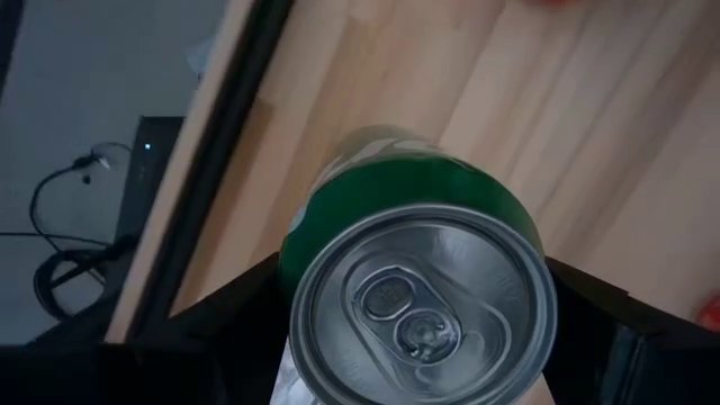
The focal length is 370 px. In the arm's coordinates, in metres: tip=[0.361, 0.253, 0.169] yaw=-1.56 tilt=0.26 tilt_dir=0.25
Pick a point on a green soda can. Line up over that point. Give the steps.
Green soda can: pixel (422, 295)
Spot straight below the gripper: (396, 269)
Offset right in the image ~ 0.005 m
Offset up in the image ~ 0.003 m
Image right, in the arm's axes = (cos(yaw), sin(yaw)) = (cos(-1.56), sin(-1.56)) = (0.011, -1.000)
Image up, in the arm's axes = (-sin(yaw), cos(yaw)) = (1.000, 0.011)
Move = offset right * image right + offset up * image up = 0.005 * (0.011, -1.000) + 0.003 * (1.000, 0.011) = (0.003, -0.005) m
New position = tip + move = (0.361, 0.253) + (0.003, -0.005) = (0.364, 0.248) m
Length of the move = sqrt(0.003**2 + (-0.005)**2) = 0.006 m
Lined up to begin with (within 0.02 m)? 0.006 < 0.02, so yes
